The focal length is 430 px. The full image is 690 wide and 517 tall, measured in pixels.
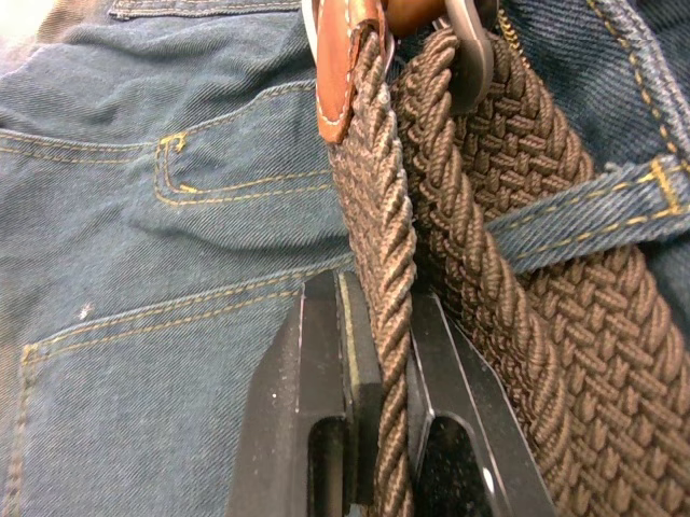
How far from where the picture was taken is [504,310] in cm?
7.0

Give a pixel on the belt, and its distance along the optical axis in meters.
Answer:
(377,214), 0.067 meters

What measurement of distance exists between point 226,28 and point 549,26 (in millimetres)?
135

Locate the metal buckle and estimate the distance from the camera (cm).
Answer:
(471, 44), 7.3 cm

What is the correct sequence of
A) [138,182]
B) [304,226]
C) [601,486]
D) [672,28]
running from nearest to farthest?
[601,486] < [672,28] < [304,226] < [138,182]

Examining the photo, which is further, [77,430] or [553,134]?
[77,430]

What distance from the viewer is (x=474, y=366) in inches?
2.43

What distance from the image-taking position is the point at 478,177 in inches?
3.49

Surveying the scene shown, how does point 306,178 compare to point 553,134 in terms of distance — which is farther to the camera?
point 306,178

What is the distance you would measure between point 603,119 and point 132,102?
0.192 m

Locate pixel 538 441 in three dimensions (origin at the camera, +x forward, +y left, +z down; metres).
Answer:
(0.067, -0.032, 0.030)

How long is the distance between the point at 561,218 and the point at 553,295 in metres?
0.015

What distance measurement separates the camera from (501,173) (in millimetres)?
87

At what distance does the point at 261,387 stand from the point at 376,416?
0.017m

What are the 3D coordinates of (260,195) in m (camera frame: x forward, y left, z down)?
(0.145, 0.028, -0.020)

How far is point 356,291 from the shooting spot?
0.241 ft

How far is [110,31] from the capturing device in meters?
0.226

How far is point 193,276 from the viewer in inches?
6.04

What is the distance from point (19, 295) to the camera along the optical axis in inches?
7.65
